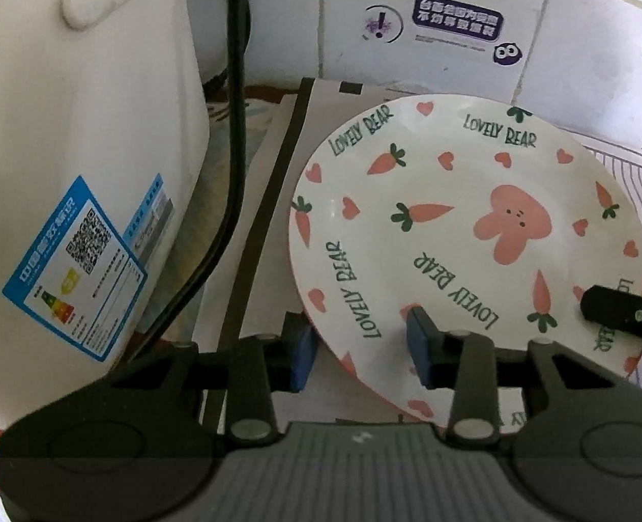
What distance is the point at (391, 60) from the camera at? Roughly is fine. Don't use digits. Two hundred forty-six millimetres
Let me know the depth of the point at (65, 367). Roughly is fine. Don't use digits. One hundred sixteen millimetres
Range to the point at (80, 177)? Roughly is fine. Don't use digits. One hundred three millimetres
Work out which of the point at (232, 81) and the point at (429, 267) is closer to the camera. The point at (232, 81)
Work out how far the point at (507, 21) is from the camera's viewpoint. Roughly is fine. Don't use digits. One hundred ninety-six millimetres
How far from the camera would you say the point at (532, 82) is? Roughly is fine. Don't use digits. Two hundred thirty-one millimetres
